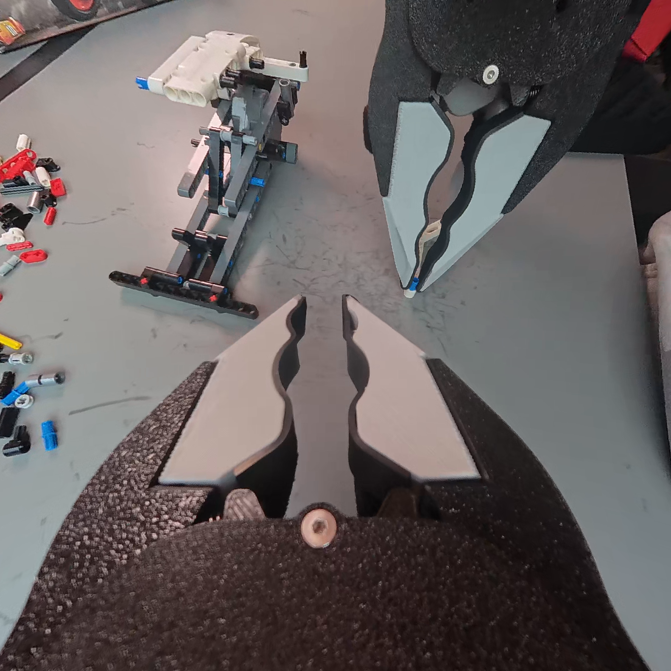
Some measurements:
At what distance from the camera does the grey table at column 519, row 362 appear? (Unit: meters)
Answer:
0.195
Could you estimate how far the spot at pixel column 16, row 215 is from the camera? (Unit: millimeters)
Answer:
231
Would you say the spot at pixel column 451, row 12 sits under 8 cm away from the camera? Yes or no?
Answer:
no
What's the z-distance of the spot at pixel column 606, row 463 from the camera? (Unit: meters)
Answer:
0.171
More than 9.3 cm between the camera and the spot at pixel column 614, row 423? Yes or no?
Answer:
yes
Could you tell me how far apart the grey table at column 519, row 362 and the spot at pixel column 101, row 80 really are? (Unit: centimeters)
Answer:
46.9
